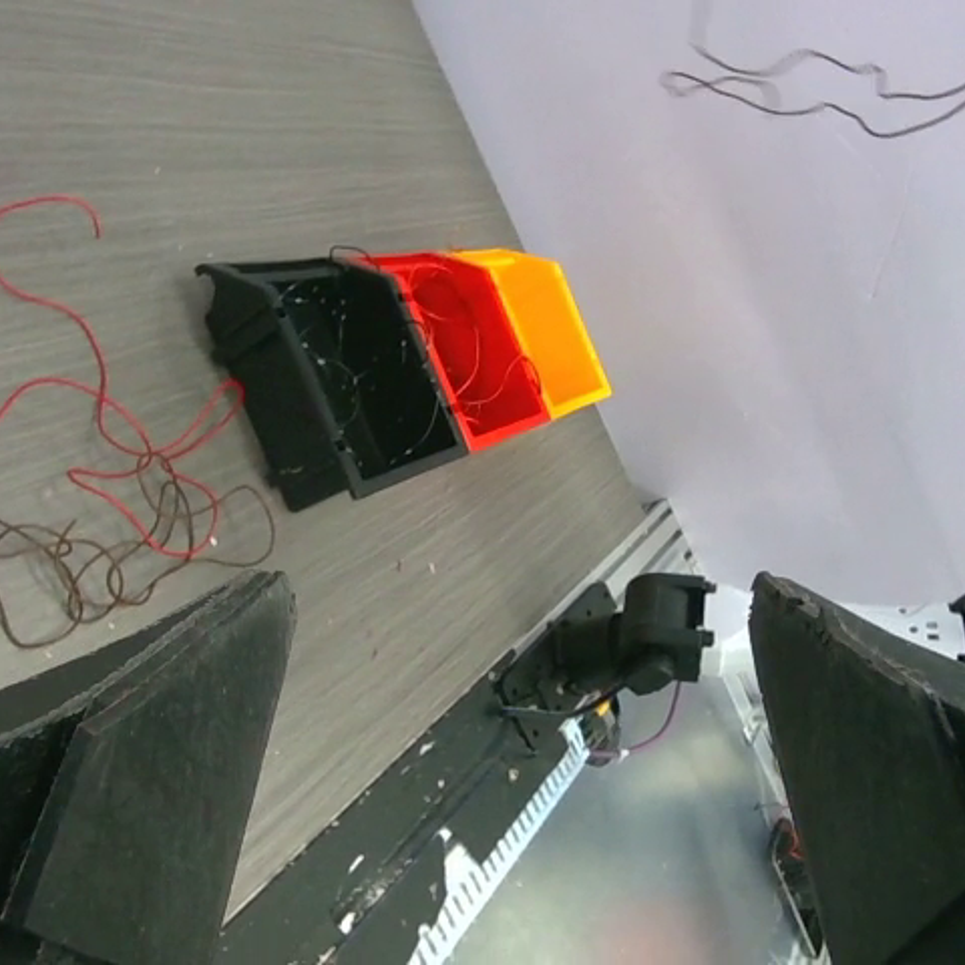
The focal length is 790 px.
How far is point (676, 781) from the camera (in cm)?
80.8
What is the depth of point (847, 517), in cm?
87.2
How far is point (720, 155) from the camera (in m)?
0.803
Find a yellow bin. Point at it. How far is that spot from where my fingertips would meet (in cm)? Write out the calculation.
Where the fingertips would meet: at (519, 583), depth ~ 14.9 cm
Yellow bin: at (531, 286), depth ~ 77.3 cm
Ahead = object depth - fingertip depth = 77.3 - 14.9 = 62.4 cm
Right of the fingertips ~ -0.2 cm
Down from the fingertips ~ -21.4 cm
Straight-line distance = sqrt(ahead**2 + right**2 + down**2) = sqrt(62.4**2 + (-0.2)**2 + (-21.4)**2) = 66.0 cm
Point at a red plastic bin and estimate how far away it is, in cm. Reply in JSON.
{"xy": [487, 376], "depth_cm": 67.8}
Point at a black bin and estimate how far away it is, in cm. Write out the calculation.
Position in the image: (318, 336)
Edges: (246, 395), (418, 328)
Size in pixels = sqrt((418 - 246)**2 + (395 - 328)**2) = 185 px
Actual size ~ 13.1 cm
Depth = focal length * actual size / size in pixels = 790 * 13.1 / 185 = 55.9 cm
